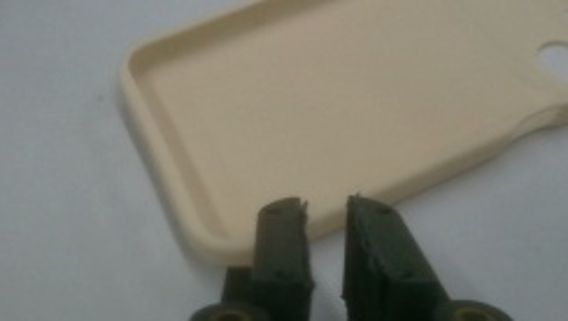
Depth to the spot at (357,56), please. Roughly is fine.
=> 18 cm
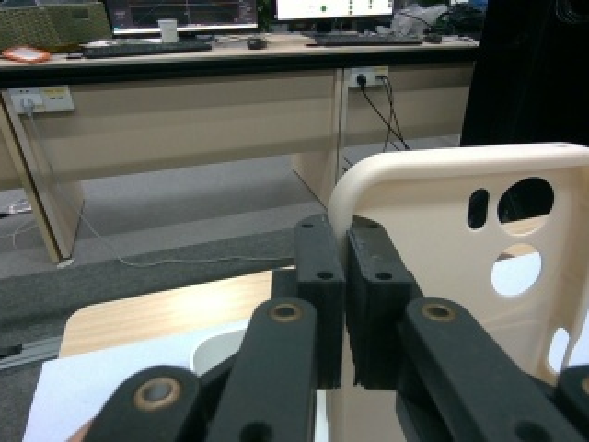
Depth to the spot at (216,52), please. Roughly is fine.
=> 141 cm
